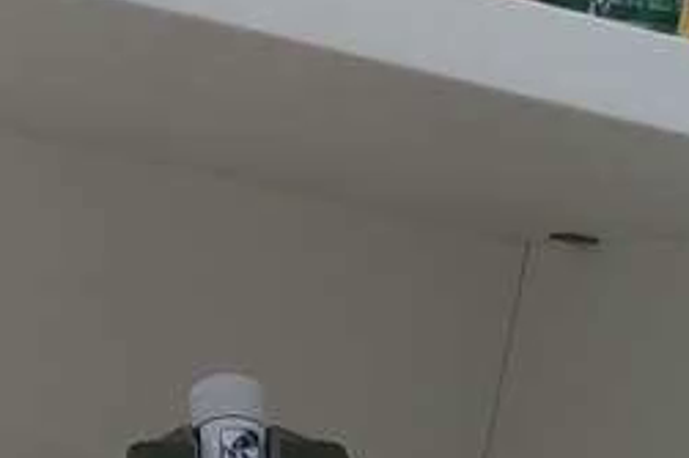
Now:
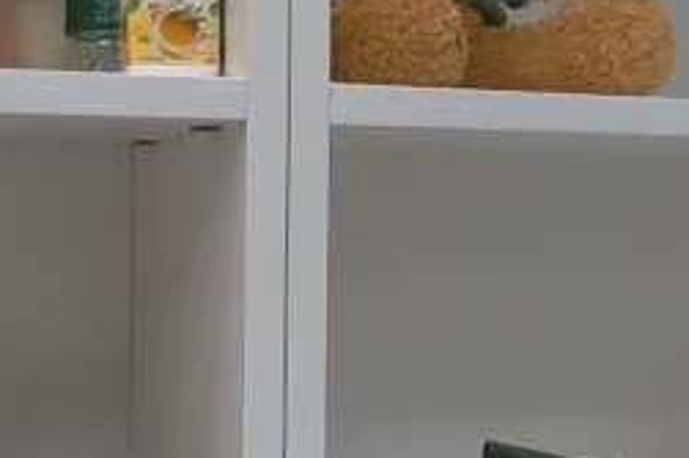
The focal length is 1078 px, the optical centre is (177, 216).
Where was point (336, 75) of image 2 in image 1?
out of view
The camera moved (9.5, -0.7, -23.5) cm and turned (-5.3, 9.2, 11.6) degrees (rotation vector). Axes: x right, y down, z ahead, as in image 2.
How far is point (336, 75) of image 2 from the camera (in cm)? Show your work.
Same point in image 1: out of view, so can't triangulate
Depth by eye ≈ 50.5 cm
